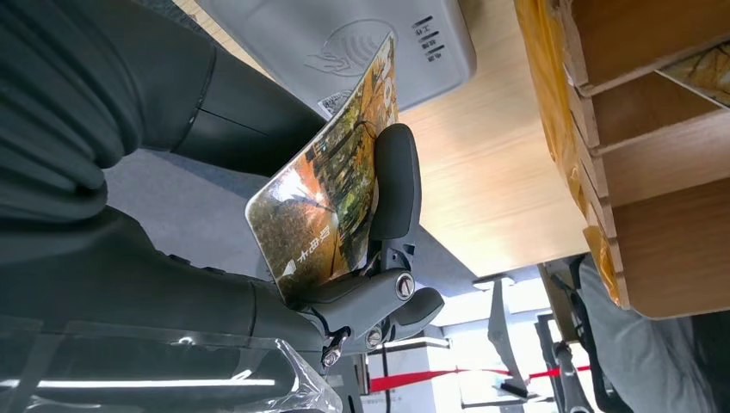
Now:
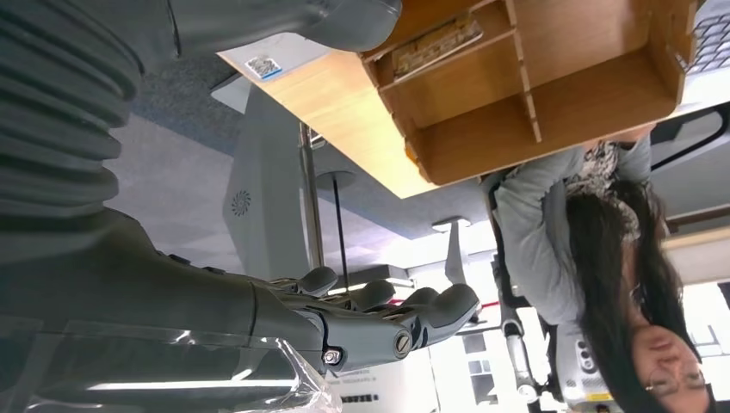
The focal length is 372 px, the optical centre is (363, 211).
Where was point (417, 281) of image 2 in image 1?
[452, 340]
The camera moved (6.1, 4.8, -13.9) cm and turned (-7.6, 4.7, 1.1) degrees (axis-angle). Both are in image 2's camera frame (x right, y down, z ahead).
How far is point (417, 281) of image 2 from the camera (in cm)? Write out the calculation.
Match in image 1: (452, 340)
Lens distortion: small
Without the rotation = (452, 340) rotated by (7.6, -4.7, -1.1) degrees = (420, 284)
Disparity in x = 420 − 417 = 3 px, too small to triangulate
Depth by eye ≈ 644.0 cm
